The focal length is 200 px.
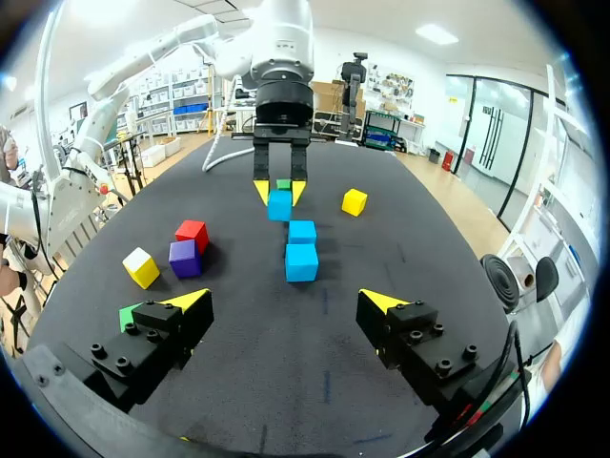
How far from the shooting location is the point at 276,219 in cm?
26.7

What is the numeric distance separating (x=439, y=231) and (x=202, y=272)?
392 mm

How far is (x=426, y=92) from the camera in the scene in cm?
318.8

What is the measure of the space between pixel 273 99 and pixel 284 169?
0.27 m

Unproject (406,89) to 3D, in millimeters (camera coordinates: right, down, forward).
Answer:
(2621, -3017, 3293)

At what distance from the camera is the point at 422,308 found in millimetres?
64

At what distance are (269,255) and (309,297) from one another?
0.239 ft

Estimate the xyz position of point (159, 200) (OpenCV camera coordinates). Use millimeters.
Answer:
(-248, -39, 320)

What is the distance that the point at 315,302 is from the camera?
19.2cm

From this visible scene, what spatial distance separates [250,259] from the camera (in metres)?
0.23

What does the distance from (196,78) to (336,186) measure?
467.8cm

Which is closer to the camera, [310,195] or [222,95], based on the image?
[310,195]

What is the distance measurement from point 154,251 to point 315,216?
0.24 metres

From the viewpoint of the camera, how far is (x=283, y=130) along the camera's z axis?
0.25m

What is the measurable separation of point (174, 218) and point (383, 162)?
0.58 metres

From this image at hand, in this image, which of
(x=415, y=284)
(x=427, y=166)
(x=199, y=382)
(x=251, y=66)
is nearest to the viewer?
(x=199, y=382)

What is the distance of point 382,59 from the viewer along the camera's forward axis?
3.00 m

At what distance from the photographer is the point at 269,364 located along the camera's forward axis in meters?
0.14

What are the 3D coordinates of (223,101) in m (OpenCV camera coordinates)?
(-1.482, -2.621, 3.664)

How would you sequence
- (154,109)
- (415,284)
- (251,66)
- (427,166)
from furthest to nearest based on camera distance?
(154,109) > (427,166) > (251,66) > (415,284)

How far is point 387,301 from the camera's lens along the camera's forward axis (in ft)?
0.27

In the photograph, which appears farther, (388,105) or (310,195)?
(388,105)

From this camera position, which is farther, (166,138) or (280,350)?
(166,138)
